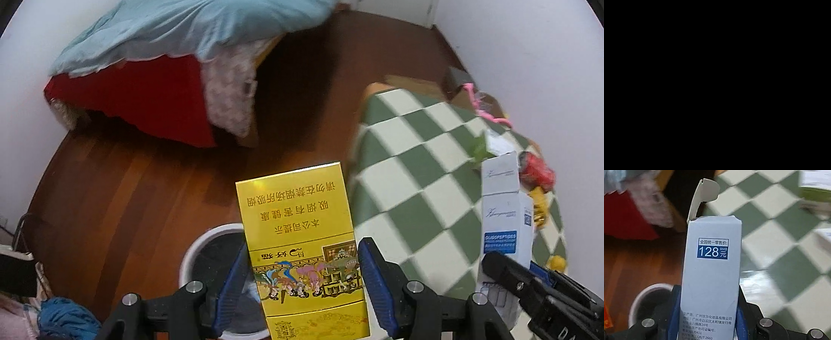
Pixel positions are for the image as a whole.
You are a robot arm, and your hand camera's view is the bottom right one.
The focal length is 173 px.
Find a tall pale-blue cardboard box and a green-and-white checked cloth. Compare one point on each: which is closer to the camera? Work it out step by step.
Tall pale-blue cardboard box: at (709, 293), depth ≈ 9.8 cm
Green-and-white checked cloth: at (805, 285), depth ≈ 23.9 cm
Compare the depths: 9.8 < 23.9
Answer: tall pale-blue cardboard box
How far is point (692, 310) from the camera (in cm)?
9.6
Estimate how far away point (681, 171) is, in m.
1.432
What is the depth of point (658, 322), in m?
0.079
